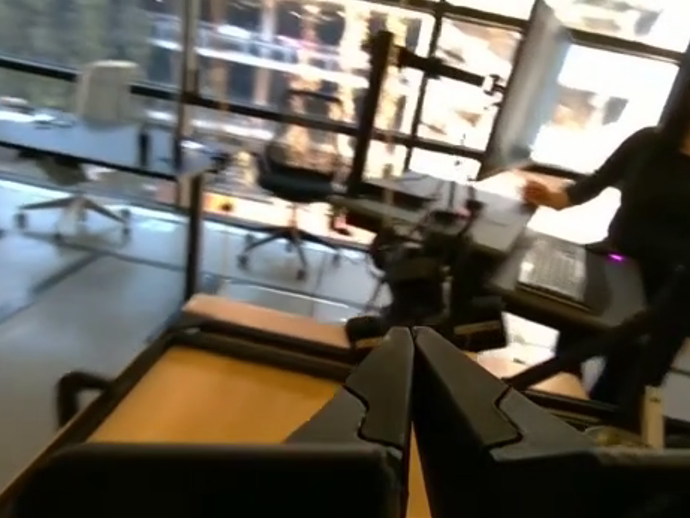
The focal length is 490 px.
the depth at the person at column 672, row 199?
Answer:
140.7 centimeters.
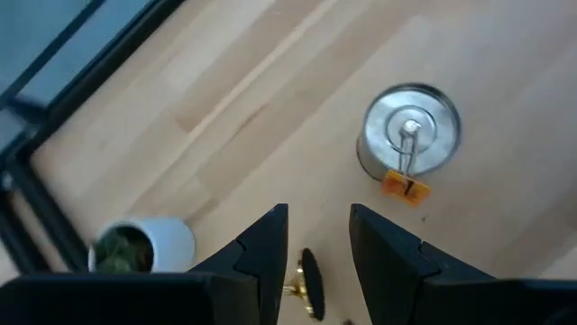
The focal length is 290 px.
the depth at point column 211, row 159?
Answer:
34.8 centimeters.
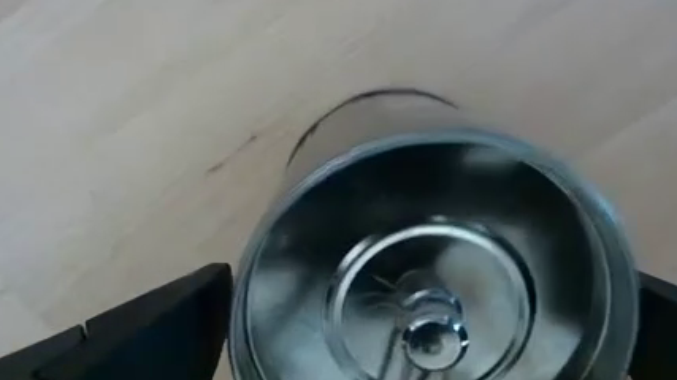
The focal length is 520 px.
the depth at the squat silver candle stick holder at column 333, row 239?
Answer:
8.9 centimeters.
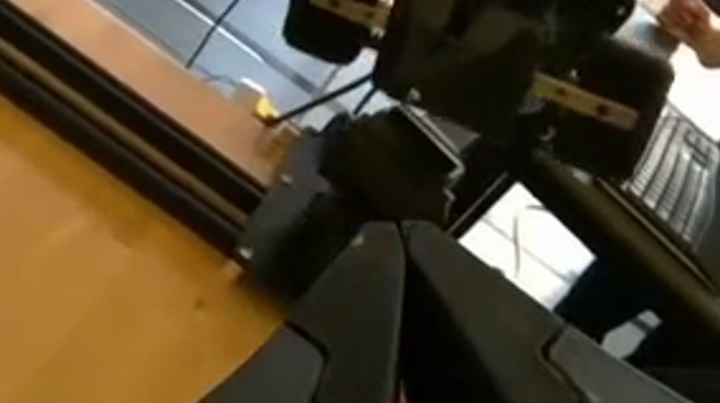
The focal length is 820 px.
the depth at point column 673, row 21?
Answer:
141.6 centimeters.
